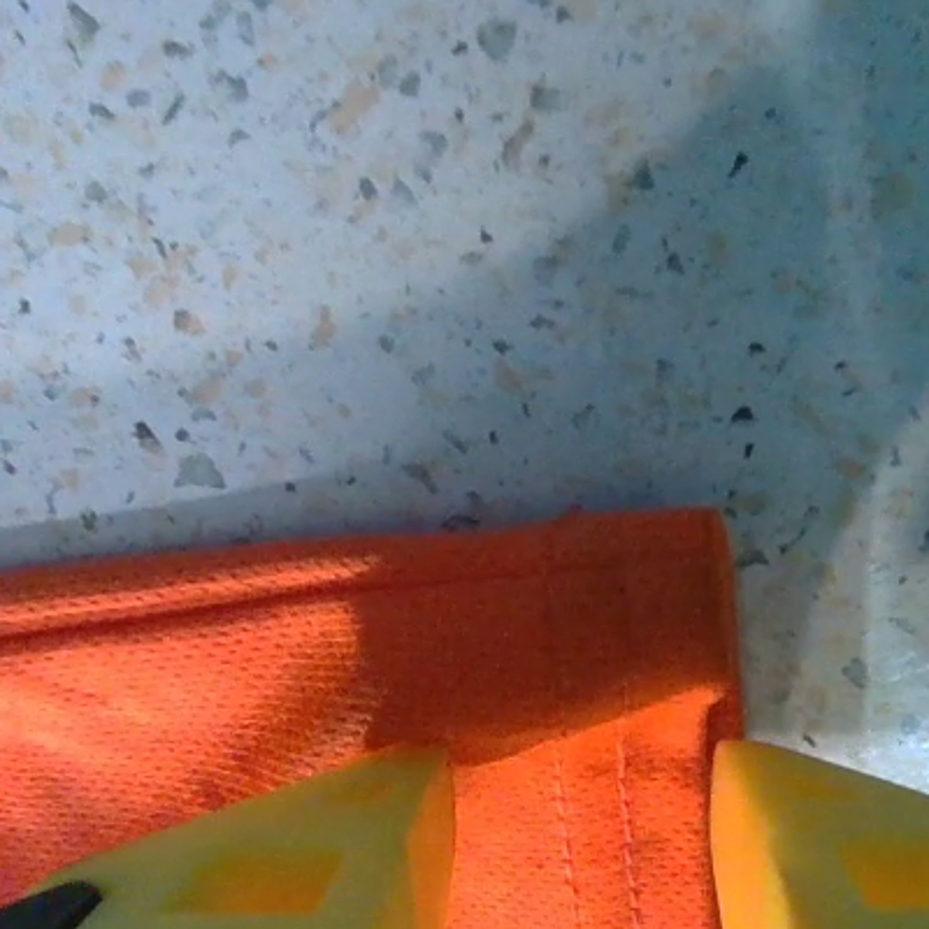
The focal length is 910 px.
[INFO] TCP to the orange cloth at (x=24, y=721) along tool axis (cm): 1.2
[INFO] lateral correction for the orange cloth (cm; positive means right): -6.5
